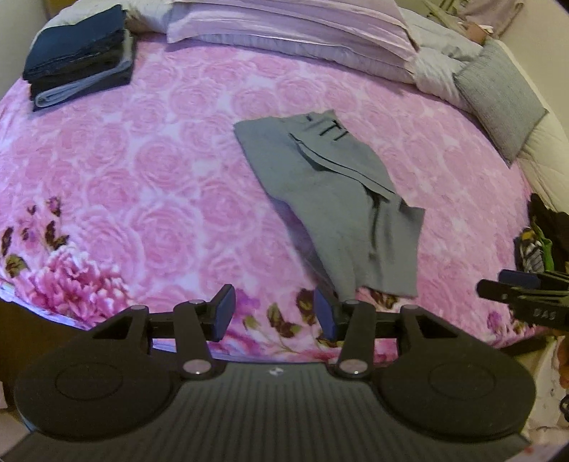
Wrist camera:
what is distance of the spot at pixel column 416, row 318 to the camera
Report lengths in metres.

~0.085 metres.

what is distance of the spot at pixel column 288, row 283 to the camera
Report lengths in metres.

~0.427 metres.

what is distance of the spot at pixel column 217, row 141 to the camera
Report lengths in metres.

~0.501 metres.

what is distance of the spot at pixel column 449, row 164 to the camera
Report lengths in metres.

~0.640 metres.

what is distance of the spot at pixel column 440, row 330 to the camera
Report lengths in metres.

~0.076 metres.

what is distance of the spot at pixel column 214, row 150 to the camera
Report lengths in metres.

~0.491 metres.

